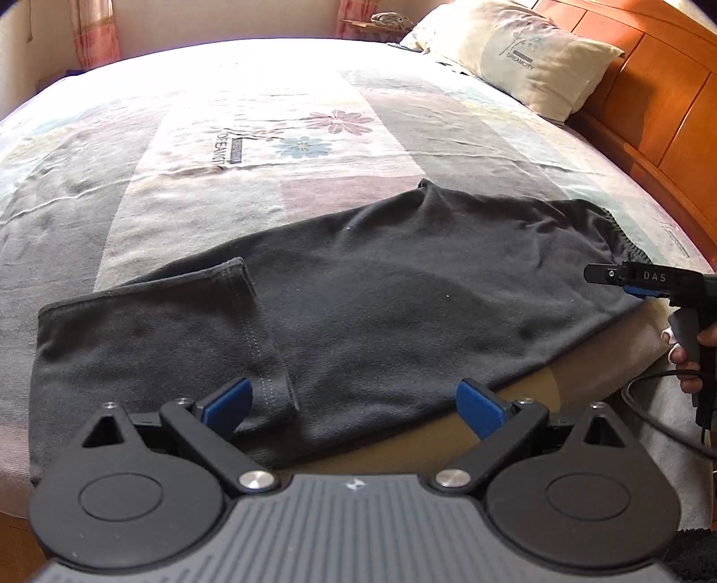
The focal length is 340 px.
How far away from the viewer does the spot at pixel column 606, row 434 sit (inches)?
Approx. 2.7 in
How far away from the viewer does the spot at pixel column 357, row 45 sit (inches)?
Approx. 45.5 in
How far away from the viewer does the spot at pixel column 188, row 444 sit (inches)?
Approx. 2.8 in
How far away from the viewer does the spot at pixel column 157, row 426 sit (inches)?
Approx. 3.3 in
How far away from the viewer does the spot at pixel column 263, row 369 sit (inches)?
Approx. 7.0 in
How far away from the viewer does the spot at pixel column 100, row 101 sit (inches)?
Approx. 19.4 in
